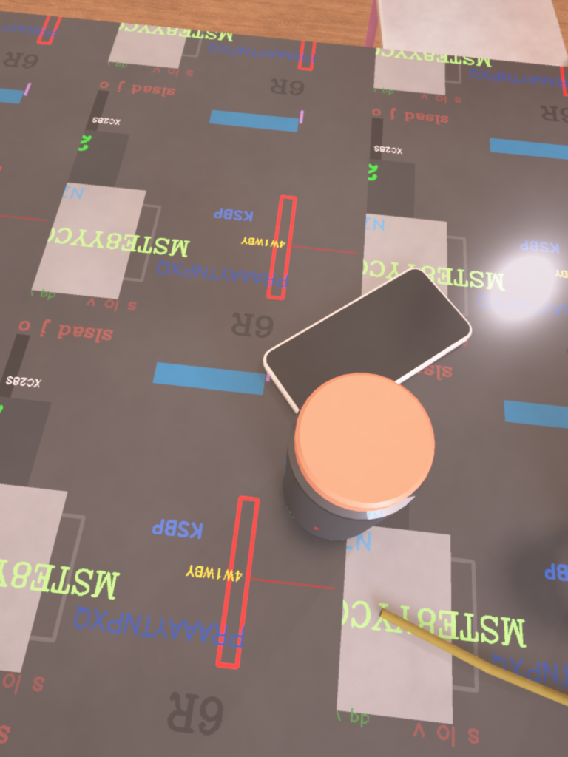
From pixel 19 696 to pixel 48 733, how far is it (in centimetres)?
2.9

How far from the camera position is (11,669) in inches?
13.08

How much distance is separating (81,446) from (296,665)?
8.37 inches

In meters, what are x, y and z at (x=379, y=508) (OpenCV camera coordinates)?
(0.045, 0.062, 0.250)

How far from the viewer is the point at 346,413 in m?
0.257

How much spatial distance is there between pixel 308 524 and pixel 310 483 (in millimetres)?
92

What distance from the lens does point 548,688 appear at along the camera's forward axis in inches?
13.05

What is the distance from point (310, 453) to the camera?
0.250 meters

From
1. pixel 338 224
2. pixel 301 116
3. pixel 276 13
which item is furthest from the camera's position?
pixel 276 13

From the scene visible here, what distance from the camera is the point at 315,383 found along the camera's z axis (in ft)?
1.318

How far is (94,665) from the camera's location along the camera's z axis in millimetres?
334

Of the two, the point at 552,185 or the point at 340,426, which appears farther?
the point at 552,185

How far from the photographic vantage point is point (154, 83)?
528 mm

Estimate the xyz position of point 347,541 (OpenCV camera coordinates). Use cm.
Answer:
(4.4, 11.4, 36.7)

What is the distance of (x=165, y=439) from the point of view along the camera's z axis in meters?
0.391

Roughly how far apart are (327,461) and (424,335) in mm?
208

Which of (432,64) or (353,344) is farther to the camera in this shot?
(432,64)
